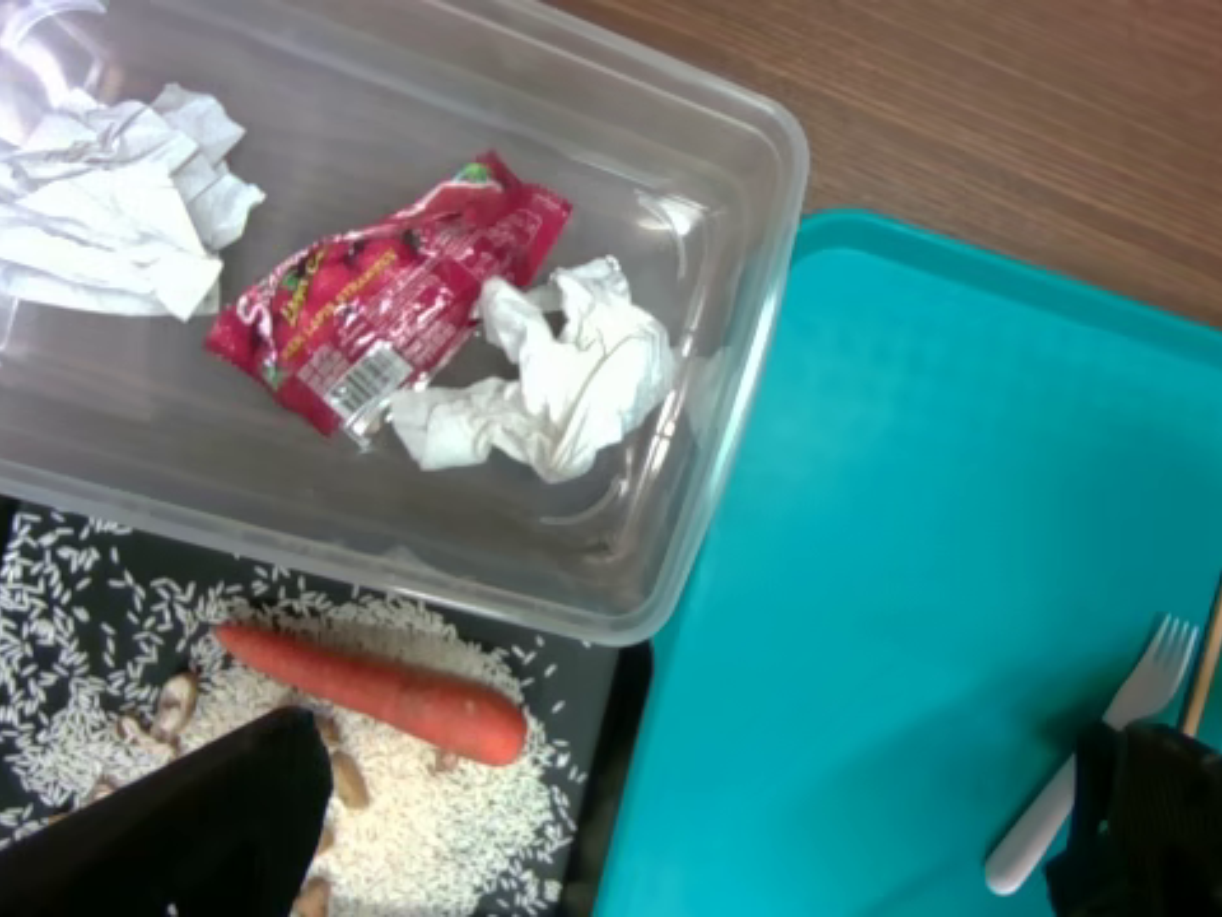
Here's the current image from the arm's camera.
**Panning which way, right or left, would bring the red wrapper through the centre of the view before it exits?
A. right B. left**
B.

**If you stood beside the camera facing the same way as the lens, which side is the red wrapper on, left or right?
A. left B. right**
A.

